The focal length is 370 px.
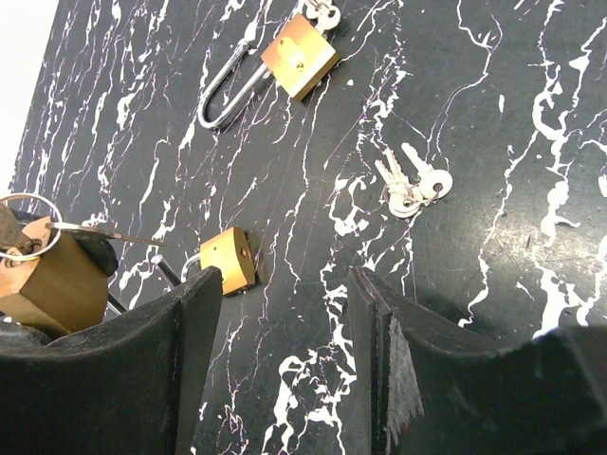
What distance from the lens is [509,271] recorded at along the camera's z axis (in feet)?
0.66

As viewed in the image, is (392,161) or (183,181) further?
(183,181)

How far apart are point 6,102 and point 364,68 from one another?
577 mm

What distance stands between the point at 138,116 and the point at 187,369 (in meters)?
0.37

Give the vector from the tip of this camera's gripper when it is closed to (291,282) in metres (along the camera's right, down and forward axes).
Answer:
(-0.001, 0.020, 0.124)

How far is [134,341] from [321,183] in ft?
0.68

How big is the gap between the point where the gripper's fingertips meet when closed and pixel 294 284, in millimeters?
124

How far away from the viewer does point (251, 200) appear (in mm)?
302

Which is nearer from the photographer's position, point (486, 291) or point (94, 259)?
point (94, 259)

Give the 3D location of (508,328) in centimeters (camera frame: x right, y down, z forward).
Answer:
(10.9, 5.2, 19.6)

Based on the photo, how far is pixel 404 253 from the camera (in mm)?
231

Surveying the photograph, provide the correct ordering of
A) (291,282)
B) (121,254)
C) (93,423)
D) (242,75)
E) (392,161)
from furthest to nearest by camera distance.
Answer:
1. (121,254)
2. (242,75)
3. (291,282)
4. (392,161)
5. (93,423)

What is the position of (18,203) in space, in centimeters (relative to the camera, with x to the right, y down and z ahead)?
(-42.0, -4.1, 54.2)

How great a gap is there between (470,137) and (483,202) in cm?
3.9

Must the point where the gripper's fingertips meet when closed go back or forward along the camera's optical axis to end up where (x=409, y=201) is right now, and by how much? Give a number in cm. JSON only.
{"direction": "forward", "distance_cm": 8.1}

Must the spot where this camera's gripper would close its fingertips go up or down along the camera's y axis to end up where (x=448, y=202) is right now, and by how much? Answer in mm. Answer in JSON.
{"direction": "up", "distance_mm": 34}

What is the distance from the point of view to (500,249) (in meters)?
0.20

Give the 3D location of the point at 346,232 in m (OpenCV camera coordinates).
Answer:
(0.029, 0.001, 0.254)

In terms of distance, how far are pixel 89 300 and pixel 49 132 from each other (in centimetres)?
53.1

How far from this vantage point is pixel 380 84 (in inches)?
9.96

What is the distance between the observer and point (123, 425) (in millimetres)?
68

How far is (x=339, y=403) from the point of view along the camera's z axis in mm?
243

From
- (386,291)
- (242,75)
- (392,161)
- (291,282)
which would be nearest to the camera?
(386,291)

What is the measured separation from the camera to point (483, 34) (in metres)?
0.22

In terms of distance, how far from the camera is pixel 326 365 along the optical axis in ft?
0.82

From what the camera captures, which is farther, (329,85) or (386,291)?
(329,85)

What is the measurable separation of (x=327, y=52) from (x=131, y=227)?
0.26 meters
